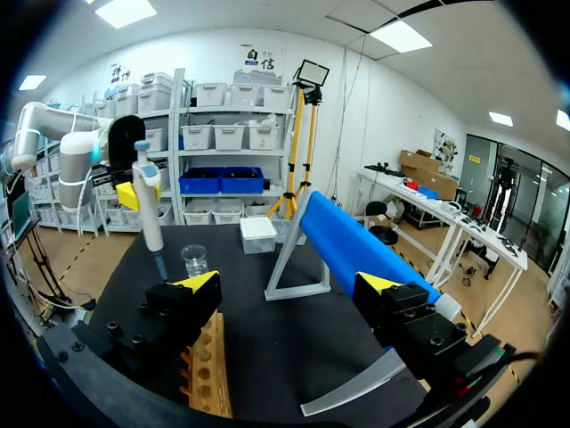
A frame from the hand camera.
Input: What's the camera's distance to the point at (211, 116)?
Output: 184.5 cm
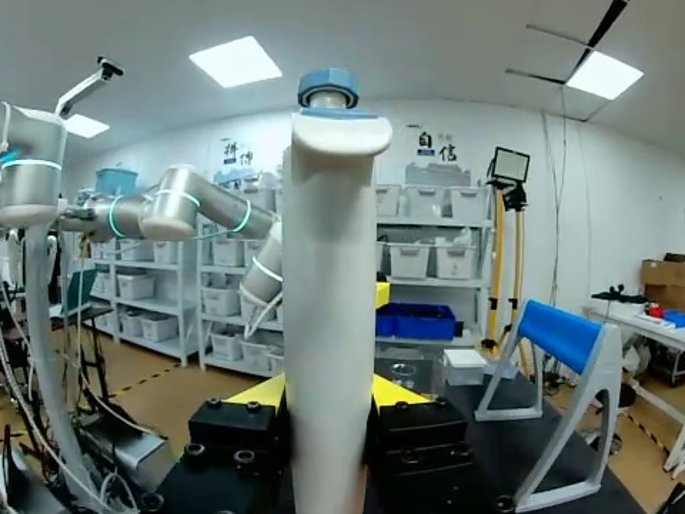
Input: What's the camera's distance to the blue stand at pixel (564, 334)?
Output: 34.1 cm
